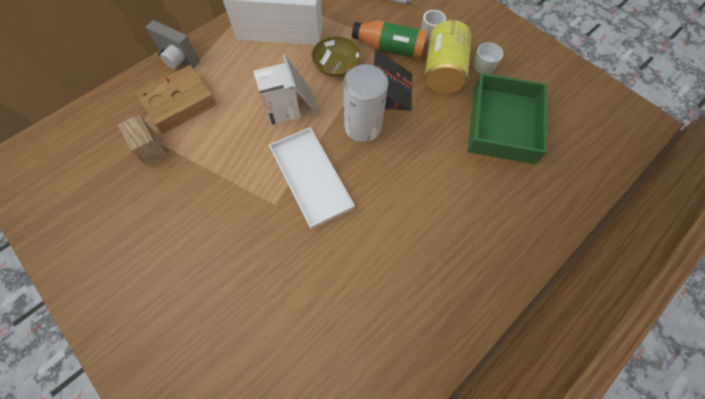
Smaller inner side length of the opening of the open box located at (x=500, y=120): 11cm
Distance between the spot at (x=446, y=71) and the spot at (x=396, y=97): 9cm
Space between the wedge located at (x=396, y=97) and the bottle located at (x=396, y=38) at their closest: 3cm
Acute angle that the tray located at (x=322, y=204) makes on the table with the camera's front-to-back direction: 29 degrees
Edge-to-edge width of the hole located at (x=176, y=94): 2cm
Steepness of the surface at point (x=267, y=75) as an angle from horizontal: 0 degrees
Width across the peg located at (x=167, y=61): 3cm
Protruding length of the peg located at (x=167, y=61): 3cm
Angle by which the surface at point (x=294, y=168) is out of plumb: 90 degrees
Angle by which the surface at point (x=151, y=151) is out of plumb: 0 degrees
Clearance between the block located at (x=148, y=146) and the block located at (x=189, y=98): 1cm
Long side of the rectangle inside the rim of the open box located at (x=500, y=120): 13cm
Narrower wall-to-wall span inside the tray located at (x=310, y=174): 7cm
